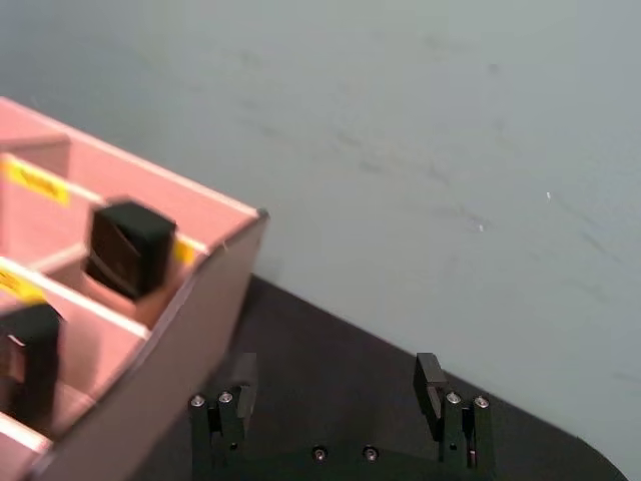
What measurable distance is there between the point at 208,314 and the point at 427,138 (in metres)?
0.25

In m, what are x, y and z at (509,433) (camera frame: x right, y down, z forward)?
(0.178, 0.180, 0.365)

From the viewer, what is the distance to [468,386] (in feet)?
1.32

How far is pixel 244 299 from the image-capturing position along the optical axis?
41.2 cm

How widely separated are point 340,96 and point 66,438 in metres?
0.34

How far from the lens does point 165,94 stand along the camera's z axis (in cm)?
43.9

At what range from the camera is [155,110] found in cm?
45.0

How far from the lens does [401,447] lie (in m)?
0.31

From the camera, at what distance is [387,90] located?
0.36 metres

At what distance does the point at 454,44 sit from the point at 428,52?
2.2 centimetres

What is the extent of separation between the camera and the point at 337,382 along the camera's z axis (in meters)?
0.35

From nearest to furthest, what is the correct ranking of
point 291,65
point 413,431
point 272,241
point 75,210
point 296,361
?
point 75,210, point 413,431, point 296,361, point 291,65, point 272,241

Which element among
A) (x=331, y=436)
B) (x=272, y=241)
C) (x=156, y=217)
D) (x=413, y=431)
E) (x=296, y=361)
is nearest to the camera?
(x=156, y=217)

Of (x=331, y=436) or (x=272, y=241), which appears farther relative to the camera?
(x=272, y=241)

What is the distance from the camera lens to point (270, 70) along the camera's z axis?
392 millimetres

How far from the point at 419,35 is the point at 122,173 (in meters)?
0.27

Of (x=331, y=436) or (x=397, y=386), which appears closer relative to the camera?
(x=331, y=436)

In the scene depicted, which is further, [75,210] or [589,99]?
[589,99]

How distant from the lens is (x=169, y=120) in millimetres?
448

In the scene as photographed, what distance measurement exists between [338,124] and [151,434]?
0.30m

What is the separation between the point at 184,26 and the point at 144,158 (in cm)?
15.9

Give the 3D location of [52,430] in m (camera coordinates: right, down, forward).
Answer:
(-0.125, 0.090, 0.185)

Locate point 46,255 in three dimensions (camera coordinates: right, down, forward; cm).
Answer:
(-19.0, 1.0, 27.3)
